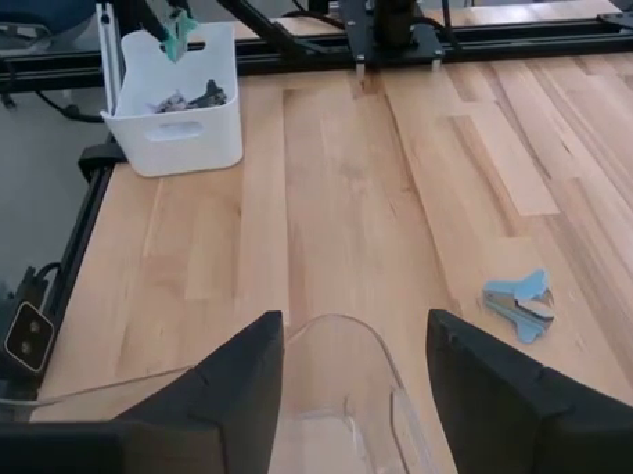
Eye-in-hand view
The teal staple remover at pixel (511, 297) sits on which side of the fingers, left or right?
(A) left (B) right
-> (B) right
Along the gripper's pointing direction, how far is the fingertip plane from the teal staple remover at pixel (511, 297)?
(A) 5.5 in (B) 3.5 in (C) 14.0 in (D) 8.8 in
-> (D) 8.8 in
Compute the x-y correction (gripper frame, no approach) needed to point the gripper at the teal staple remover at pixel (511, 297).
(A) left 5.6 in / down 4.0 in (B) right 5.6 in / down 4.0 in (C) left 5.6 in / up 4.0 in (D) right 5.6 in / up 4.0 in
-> (B) right 5.6 in / down 4.0 in
